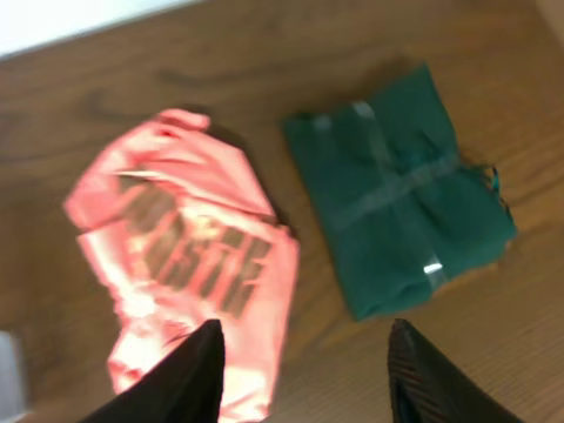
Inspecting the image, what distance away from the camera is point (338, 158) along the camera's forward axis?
0.996 feet

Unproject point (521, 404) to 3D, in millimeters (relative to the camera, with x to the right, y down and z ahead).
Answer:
(191, 154, 290)

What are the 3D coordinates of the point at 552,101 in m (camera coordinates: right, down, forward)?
(0.267, -0.108, 0.356)

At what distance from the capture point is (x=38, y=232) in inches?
13.00

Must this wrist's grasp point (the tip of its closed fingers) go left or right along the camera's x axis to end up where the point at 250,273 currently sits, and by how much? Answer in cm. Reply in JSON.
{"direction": "left", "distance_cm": 2.9}

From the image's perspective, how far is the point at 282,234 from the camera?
12.00 inches

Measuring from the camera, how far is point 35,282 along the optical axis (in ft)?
1.05

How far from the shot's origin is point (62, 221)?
1.090 feet

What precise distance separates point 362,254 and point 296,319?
7.6 cm

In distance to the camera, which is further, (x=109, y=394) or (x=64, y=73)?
(x=64, y=73)

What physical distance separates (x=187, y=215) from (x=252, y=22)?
0.21 m

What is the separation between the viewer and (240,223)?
0.30 metres

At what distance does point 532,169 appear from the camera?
0.34 m

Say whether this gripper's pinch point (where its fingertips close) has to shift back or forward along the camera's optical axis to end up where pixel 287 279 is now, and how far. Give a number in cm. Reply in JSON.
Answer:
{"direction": "forward", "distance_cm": 20.0}

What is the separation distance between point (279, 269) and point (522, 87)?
30.0 centimetres

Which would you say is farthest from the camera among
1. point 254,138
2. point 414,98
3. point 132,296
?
point 254,138

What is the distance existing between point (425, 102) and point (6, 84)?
14.82 inches

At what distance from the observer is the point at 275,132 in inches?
13.83

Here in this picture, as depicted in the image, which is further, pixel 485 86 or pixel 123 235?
pixel 485 86

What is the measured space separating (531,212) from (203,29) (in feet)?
1.16

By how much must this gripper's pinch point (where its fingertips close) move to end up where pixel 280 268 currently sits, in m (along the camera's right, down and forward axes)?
(-0.007, 0.009, 0.198)

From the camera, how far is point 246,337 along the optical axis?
0.28 metres

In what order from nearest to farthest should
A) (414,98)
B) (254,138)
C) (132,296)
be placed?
(132,296), (414,98), (254,138)

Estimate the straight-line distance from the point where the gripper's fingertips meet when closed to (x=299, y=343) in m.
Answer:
0.22

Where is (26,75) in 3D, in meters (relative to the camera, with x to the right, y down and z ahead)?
(-0.236, -0.126, 0.366)

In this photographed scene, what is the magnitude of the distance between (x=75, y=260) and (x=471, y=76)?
1.310 ft

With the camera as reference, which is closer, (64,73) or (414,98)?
(414,98)
